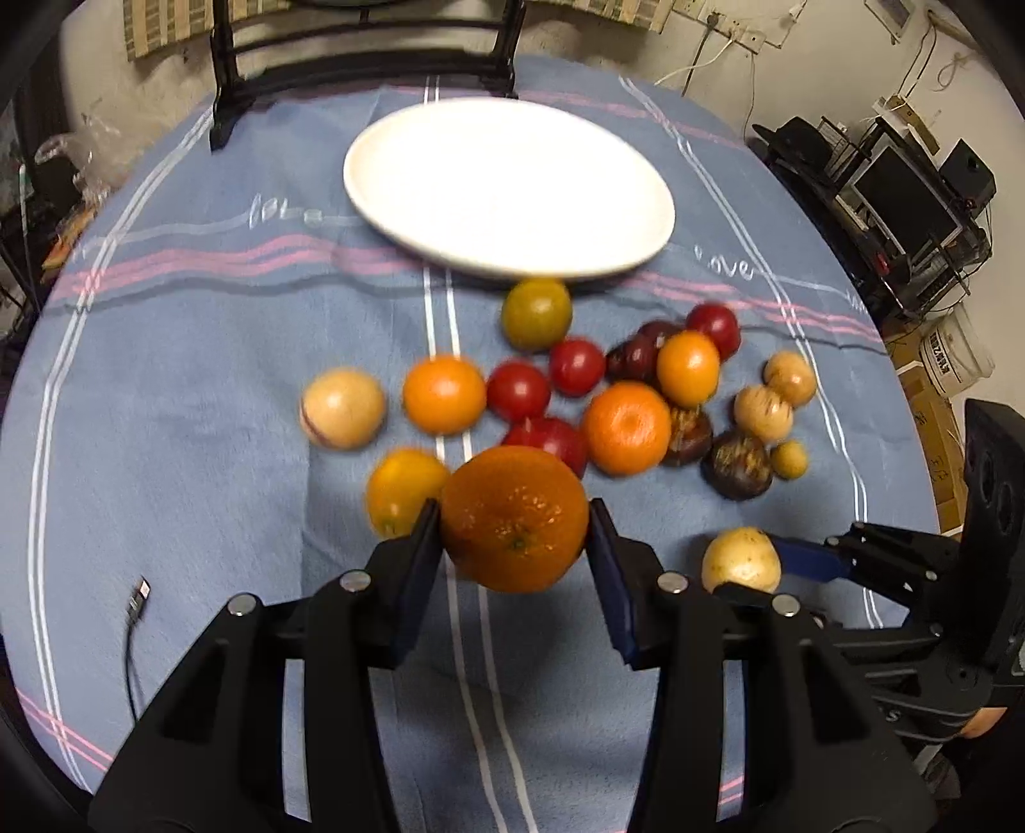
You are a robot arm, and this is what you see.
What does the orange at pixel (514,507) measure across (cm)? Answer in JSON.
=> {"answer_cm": 4.1}
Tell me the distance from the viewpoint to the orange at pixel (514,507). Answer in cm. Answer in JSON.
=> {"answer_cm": 9.9}
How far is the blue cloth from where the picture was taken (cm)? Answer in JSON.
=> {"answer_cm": 19.8}
